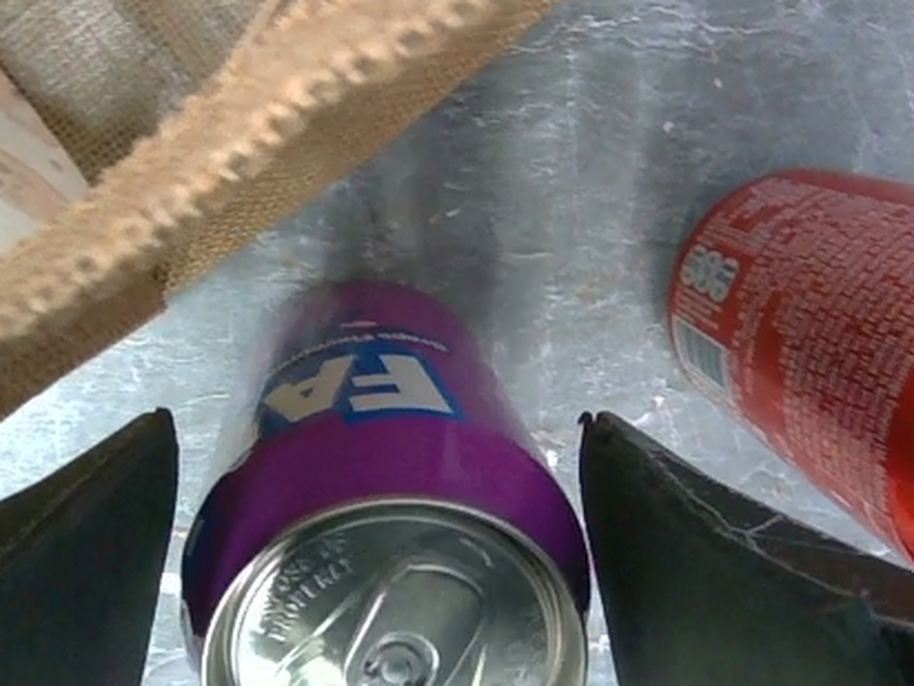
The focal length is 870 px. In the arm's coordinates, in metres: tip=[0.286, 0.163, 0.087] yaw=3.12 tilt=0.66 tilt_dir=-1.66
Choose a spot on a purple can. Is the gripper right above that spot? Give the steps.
Purple can: pixel (389, 565)
Where the gripper would land: (377, 442)
Offset right in the picture ~ 0.000 m
Offset up in the picture ~ -0.003 m
Picture right, in the arm's axes = (cos(yaw), sin(yaw)) = (cos(3.12), sin(3.12)) = (-1.000, 0.022)
Picture up, in the arm's axes = (-sin(yaw), cos(yaw)) = (-0.022, -1.000)
Move = offset right * picture right + offset up * picture up = 0.000 * (-1.000, 0.022) + (-0.003) * (-0.022, -1.000) = (0.000, 0.003) m
New position = tip + move = (0.286, 0.163) + (0.000, 0.003) = (0.286, 0.166) m
Distance to move = sqrt(0.000**2 + 0.003**2) = 0.003 m
Lined up (within 0.02 m)? 0.003 < 0.02, so yes
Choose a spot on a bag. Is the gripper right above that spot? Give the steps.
Bag: pixel (231, 120)
Where the gripper would land: (377, 442)
Offset right in the picture ~ -0.014 m
Offset up in the picture ~ 0.053 m
Picture right, in the arm's axes = (cos(yaw), sin(yaw)) = (cos(3.12), sin(3.12)) = (-1.000, 0.022)
Picture up, in the arm's axes = (-sin(yaw), cos(yaw)) = (-0.022, -1.000)
Move = offset right * picture right + offset up * picture up = -0.014 * (-1.000, 0.022) + 0.053 * (-0.022, -1.000) = (0.013, -0.053) m
New position = tip + move = (0.286, 0.163) + (0.013, -0.053) = (0.299, 0.110) m
Distance to move = sqrt(0.013**2 + (-0.053)**2) = 0.055 m
Lined up (within 0.02 m)? 0.055 >= 0.02, so no
